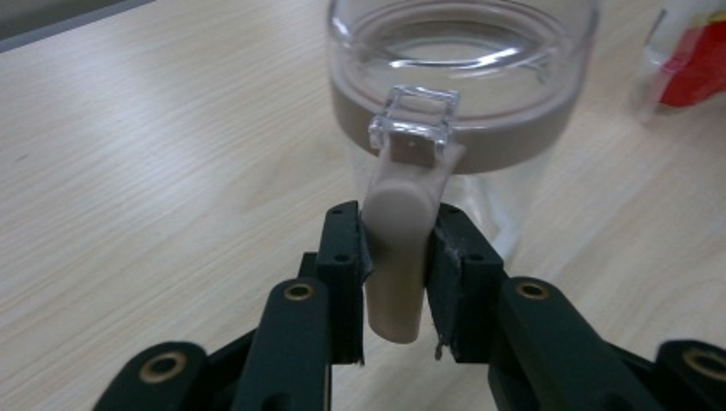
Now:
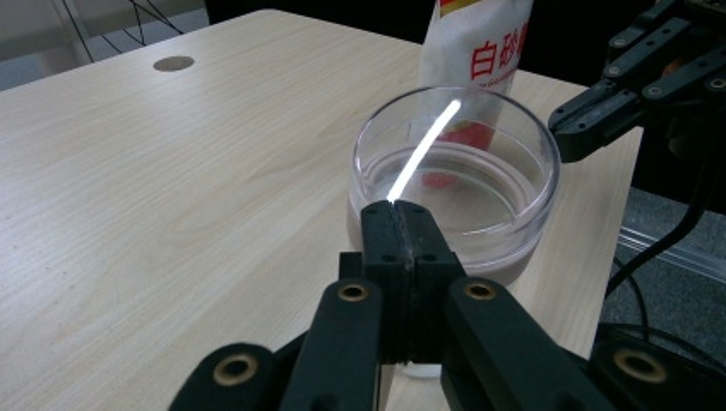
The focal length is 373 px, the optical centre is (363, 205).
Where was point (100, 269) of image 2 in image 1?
[286, 165]
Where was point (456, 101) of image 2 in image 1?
out of view
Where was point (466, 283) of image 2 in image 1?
on the gripper
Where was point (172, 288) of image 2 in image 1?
[358, 190]
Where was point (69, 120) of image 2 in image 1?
[245, 31]
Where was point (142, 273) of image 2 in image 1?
[327, 172]
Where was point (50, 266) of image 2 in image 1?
[242, 158]
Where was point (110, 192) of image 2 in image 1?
[288, 96]
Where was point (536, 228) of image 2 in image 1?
moved
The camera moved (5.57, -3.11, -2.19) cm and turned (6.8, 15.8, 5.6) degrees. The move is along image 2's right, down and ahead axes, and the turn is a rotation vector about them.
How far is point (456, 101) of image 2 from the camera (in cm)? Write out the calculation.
Match in image 1: out of view, so can't triangulate
Estimated depth: about 16.7 cm
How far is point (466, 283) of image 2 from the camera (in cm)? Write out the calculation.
Match in image 1: it moves with the camera, so can't triangulate
Estimated depth: about 7.4 cm
